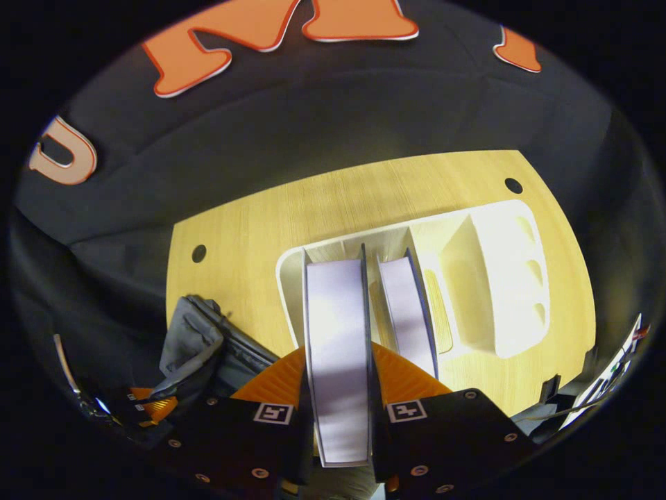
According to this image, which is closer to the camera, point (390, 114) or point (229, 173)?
point (390, 114)

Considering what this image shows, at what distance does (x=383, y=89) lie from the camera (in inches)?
10.22

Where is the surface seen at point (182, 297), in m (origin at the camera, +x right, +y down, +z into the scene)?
(-0.351, 0.122, 0.419)

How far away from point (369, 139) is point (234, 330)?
522 millimetres

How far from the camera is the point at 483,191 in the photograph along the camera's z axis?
0.415 metres

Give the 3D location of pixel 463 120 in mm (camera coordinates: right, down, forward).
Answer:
(275, -313, 332)

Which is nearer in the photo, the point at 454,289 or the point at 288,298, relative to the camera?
the point at 288,298

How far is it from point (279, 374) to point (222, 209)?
1.815ft

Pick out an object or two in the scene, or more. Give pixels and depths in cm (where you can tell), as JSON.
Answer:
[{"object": "book", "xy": [338, 326], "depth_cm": 11.9}, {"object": "white bookshelf", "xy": [499, 278], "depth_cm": 20.7}, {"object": "schoolbag", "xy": [200, 346]}]

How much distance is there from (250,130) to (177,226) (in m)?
0.459

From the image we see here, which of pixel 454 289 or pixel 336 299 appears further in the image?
pixel 454 289

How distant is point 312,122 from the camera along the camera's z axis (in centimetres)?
32.3

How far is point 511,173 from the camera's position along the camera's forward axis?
41.0 centimetres

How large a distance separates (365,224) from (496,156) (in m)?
0.448

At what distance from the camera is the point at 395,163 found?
480 mm

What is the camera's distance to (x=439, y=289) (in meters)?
0.358

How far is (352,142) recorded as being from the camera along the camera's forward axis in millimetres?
401

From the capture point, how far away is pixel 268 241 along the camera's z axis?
18.80 inches
